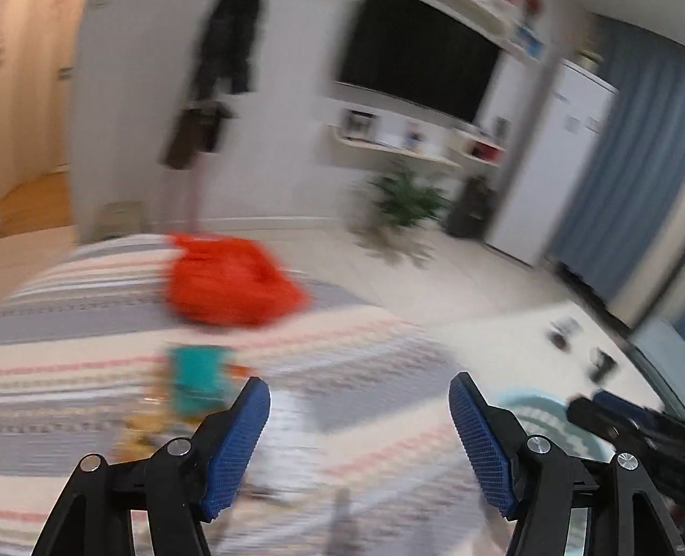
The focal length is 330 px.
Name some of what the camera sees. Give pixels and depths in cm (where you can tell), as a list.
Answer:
- striped bedspread (67,426)
- teal packet (199,378): 19.7 cm
- orange plastic bag (233,279): 25.5 cm
- wall TV (414,57): 150.0 cm

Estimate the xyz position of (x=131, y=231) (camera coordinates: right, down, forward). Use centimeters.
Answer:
(-93.1, -21.9, 122.7)

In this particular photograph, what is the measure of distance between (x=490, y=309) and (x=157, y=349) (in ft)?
6.076

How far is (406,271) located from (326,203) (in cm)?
63.5

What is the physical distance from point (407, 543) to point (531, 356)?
2.932 feet

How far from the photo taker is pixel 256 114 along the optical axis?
1460 millimetres

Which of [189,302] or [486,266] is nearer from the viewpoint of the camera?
[189,302]

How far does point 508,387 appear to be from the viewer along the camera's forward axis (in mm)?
753

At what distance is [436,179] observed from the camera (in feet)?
7.060

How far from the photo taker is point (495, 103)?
1.963 metres

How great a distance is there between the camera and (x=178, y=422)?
7.27 inches

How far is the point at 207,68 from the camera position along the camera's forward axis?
2.917ft

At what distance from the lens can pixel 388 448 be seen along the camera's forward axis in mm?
224

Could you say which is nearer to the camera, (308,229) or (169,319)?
(169,319)

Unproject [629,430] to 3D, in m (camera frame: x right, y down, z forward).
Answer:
(0.151, 0.078, 0.108)

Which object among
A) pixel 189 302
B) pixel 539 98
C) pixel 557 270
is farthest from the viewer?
pixel 557 270

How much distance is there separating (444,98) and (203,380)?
2.068m

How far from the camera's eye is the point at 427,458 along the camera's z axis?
22.3 centimetres
